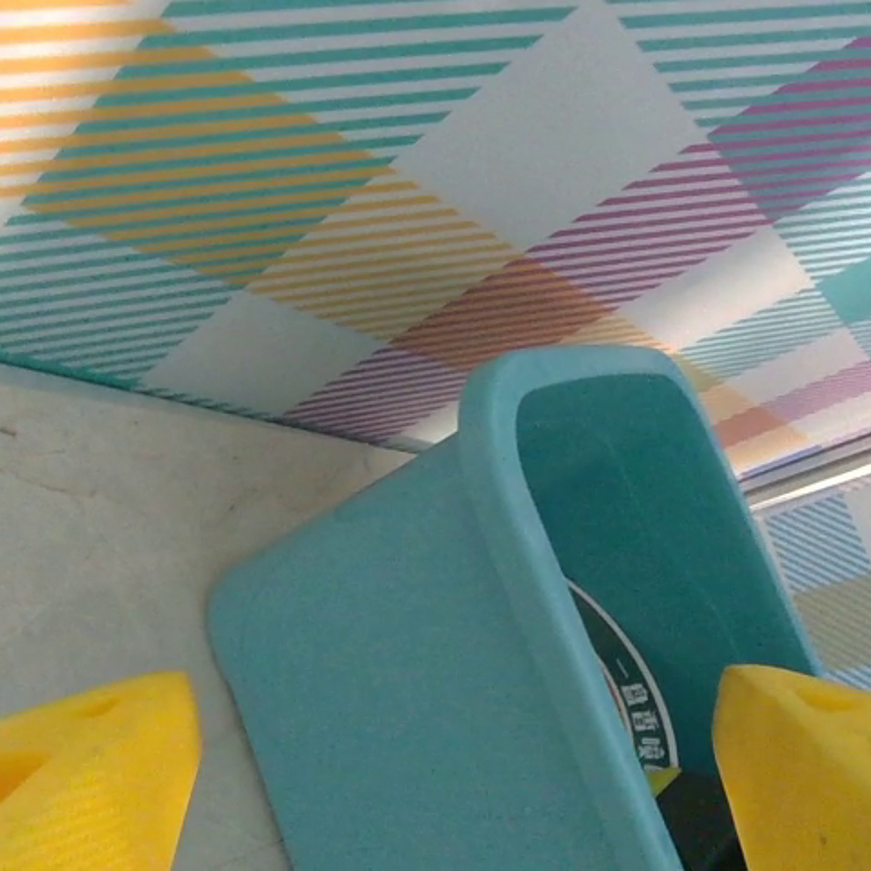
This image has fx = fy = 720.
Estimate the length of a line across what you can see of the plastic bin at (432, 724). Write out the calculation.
True size: about 26.2 cm
Edges: (258, 762), (758, 537)
Size in pixels = sqrt((758 - 258)^2 + (762 - 537)^2) = 548 px
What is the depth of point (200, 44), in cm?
19.6
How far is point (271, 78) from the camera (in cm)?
21.1
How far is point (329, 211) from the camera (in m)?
0.27
